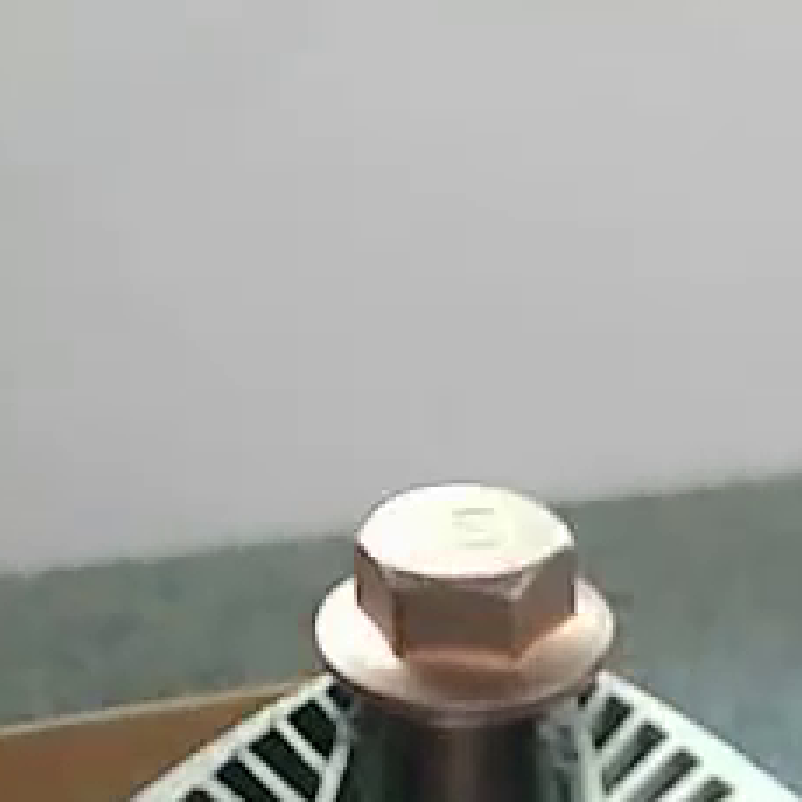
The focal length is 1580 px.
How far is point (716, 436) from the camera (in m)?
0.628
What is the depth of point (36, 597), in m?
0.521
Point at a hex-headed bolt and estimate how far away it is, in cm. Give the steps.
Location: (464, 569)
Edges: (355, 574), (576, 574)
Size in pixels = 576 − 355 = 221 px
Real size ≈ 1.7 cm
Depth = focal length × real size / size in pixels = 1580 × 1.7 / 221 = 12.2 cm
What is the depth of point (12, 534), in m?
0.526
